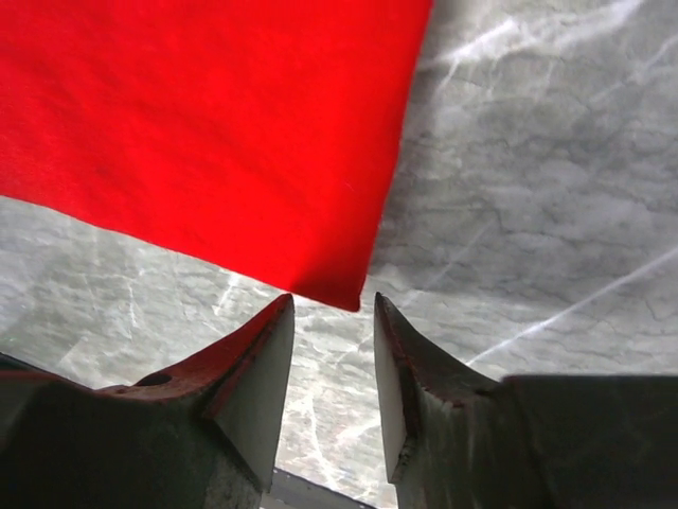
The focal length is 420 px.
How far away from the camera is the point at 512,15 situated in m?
0.092

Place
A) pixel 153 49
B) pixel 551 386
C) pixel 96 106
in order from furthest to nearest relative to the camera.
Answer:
pixel 96 106 > pixel 153 49 > pixel 551 386

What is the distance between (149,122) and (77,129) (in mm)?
34

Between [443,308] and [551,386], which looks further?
[443,308]

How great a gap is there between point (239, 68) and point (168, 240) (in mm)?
87

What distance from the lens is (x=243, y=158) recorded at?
0.448 ft

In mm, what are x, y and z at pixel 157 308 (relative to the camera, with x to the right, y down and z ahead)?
(-108, 31, 235)

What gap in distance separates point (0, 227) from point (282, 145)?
8.13 inches

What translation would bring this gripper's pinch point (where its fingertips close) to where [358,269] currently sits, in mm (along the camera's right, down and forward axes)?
(9, -12, 2)

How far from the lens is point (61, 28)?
126 mm

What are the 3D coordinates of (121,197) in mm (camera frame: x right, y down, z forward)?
(-92, -22, 167)

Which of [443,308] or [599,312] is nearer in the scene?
[599,312]

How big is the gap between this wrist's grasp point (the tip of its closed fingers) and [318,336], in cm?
5.5

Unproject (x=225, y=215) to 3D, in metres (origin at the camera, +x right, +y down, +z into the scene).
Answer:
(-0.046, -0.014, 0.156)

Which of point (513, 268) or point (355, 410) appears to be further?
point (355, 410)

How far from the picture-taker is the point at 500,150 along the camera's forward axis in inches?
4.45

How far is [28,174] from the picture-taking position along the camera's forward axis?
6.79 inches

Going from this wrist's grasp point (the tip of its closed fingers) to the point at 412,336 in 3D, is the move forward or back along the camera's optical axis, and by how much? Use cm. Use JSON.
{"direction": "back", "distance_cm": 4.7}

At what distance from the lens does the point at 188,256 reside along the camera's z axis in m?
0.192

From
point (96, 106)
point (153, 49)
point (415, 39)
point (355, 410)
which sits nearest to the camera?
point (415, 39)

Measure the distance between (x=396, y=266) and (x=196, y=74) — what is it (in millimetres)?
91

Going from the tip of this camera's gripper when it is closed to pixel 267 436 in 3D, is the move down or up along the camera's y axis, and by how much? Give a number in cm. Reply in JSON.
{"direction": "down", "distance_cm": 2.7}

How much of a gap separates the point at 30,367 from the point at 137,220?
0.336 m

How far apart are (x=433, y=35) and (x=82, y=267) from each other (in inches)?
8.87

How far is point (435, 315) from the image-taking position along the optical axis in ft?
0.537

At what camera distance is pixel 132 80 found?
131 mm

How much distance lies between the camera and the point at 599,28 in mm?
89
